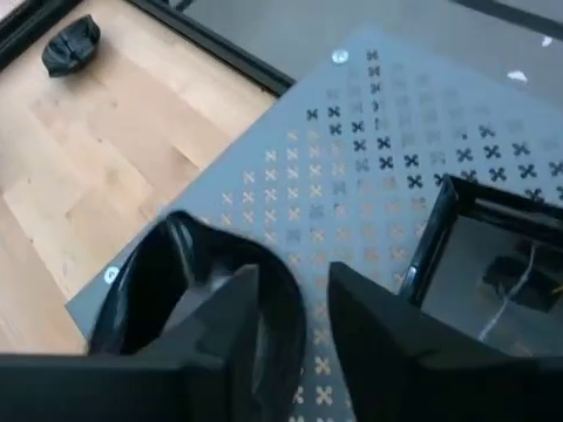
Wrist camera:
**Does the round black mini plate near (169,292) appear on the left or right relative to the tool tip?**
left

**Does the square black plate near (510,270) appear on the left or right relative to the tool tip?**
right

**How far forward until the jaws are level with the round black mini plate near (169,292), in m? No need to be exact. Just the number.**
0.04

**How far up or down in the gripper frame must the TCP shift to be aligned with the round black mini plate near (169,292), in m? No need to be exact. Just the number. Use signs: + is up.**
-0.03

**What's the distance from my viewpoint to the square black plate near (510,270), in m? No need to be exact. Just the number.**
0.13

